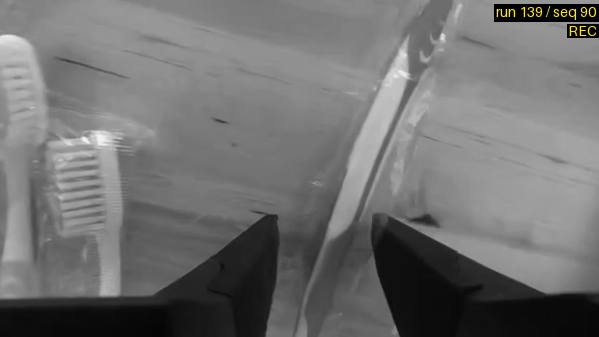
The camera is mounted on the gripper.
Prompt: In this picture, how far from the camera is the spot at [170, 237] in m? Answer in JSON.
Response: {"answer_m": 0.100}

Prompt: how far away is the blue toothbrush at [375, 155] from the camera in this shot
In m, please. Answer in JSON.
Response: {"answer_m": 0.102}

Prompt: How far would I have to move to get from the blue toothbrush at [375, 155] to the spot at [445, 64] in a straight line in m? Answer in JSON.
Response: {"answer_m": 0.036}

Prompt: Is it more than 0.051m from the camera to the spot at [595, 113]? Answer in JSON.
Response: {"answer": true}

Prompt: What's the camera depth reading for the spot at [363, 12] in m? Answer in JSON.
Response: {"answer_m": 0.094}

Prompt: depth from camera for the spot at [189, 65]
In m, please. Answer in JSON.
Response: {"answer_m": 0.091}

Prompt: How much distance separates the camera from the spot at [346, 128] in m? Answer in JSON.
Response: {"answer_m": 0.101}

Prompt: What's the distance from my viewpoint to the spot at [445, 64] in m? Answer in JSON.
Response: {"answer_m": 0.100}

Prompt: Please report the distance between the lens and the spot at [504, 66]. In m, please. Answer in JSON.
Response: {"answer_m": 0.103}

